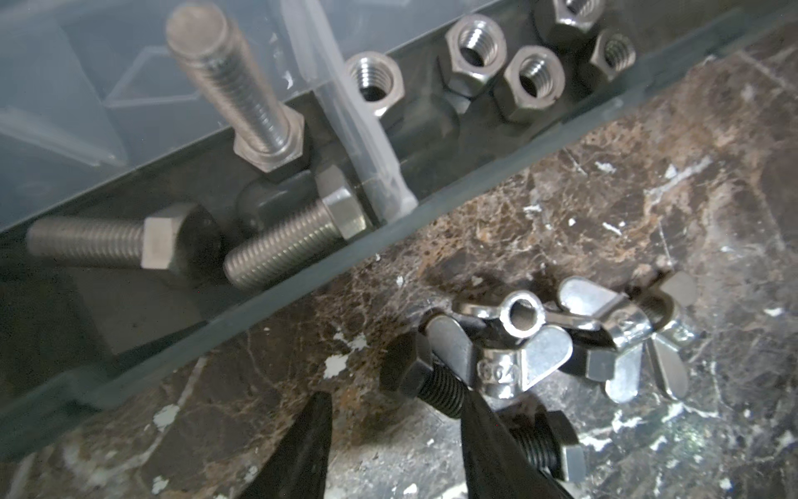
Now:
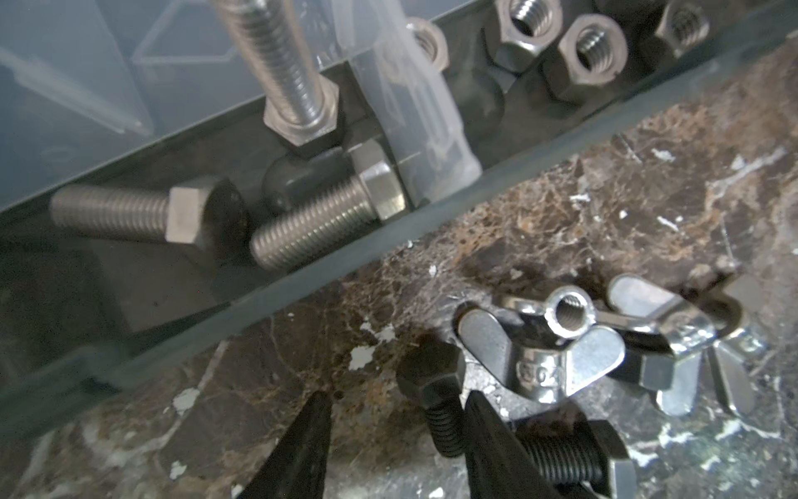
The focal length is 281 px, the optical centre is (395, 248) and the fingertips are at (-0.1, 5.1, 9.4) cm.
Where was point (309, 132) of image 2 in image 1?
[277, 159]
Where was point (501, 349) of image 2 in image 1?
[463, 351]
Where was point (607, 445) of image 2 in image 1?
[560, 433]
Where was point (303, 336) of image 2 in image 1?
[279, 349]
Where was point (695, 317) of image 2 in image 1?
[633, 313]
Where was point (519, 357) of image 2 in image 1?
[480, 358]
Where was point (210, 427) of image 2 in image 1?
[191, 441]
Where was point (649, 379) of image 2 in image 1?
[594, 371]
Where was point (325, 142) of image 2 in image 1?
[293, 167]
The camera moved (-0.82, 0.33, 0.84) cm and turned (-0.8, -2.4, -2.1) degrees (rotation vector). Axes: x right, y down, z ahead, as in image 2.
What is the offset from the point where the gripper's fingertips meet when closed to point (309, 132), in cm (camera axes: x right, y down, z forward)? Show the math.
Same point in image 1: (277, 159)
Lens distortion: small
With the camera's turn undone = (277, 159) rotated by (0.8, 2.4, 2.1) degrees = (293, 152)
Parallax in y = 152 - 132 = 20 px
Pixels from centre = 152 - 248 = -96 px
Depth = (focal length × move down - pixels from centre × move ahead) / parallax = (281 × 0.33 - (-96) × 0.84) / 20 = (92.73 - (-80.64)) / 20 = 173.37 / 20 = 8.7 cm
Right of the camera ≈ -2.7 cm
Down from the camera ≈ -3.4 cm
From the fingertips = (right, down, depth) - fingertips = (-2.7, -3.4, 8.7) - (-0.1, 5.1, 9.4) = (-2.6, -8.5, -0.7) cm
Between the fingers? no
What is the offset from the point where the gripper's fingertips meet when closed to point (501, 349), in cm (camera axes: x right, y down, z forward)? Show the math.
Same point in image 1: (463, 351)
Lens distortion: small
With the camera's turn undone = (463, 351) rotated by (0.8, 2.4, 2.1) degrees = (471, 350)
Parallax in x = 471 - 501 = -30 px
Pixels from centre = 471 - 395 = 76 px
Depth = (focal length × move right - pixels from centre × move ahead) / parallax = (281 × (-0.82) - 76 × 0.84) / (-30) = (-230.42 - 63.84) / (-30) = -294.26 / (-30) = 9.8 cm
Right of the camera ≈ 3.7 cm
Down from the camera ≈ 3.3 cm
From the fingertips = (right, down, depth) - fingertips = (3.7, 3.3, 9.8) - (-0.1, 5.1, 9.4) = (3.8, -1.8, 0.4) cm
Between the fingers? maybe
